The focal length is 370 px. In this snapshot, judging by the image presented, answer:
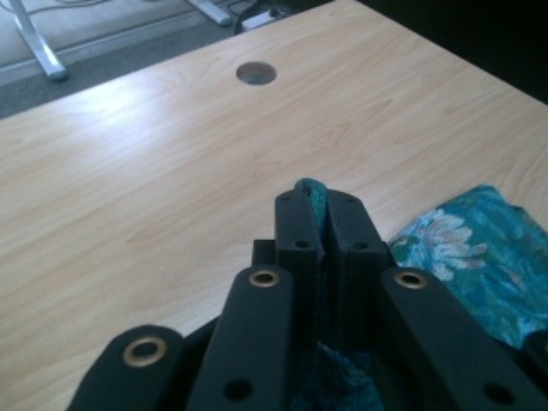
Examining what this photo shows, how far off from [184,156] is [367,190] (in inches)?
7.01

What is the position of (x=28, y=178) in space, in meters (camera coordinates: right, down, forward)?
(-0.222, -0.024, 0.335)

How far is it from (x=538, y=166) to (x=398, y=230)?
18.4cm

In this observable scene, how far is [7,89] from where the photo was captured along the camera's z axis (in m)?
1.38

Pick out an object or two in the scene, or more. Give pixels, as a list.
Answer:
- cloth (310, 185)

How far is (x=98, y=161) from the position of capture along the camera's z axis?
1.153ft

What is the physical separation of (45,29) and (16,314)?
5.933 ft

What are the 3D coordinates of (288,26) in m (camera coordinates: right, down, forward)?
(0.021, -0.253, 0.521)

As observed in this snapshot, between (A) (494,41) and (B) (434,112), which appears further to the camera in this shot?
(A) (494,41)

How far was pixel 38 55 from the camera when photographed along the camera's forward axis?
1457mm

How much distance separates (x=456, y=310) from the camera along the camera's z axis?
0.203 ft

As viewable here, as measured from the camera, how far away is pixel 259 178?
1.141ft

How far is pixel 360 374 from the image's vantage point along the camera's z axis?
0.08 m

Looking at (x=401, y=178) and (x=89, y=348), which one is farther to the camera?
(x=401, y=178)

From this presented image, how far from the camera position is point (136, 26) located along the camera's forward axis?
5.542 feet

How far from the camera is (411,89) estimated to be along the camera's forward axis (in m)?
0.44

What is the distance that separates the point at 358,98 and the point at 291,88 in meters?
0.08

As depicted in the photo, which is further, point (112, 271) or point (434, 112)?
point (434, 112)
